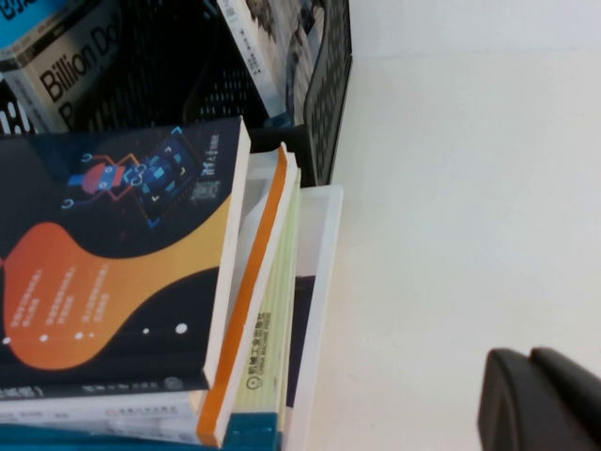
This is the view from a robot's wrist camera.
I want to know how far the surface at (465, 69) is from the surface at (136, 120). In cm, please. approx. 30.9 cm
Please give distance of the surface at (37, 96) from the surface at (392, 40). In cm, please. approx. 33.4 cm
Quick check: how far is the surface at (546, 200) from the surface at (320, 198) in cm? approx. 16.8 cm
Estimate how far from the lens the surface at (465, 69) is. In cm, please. approx. 54.8 cm
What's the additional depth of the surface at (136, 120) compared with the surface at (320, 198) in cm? approx. 10.2 cm
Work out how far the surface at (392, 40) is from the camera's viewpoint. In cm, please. approx. 57.1 cm
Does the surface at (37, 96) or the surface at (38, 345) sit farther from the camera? the surface at (37, 96)
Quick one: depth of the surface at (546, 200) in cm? approx. 41.3 cm
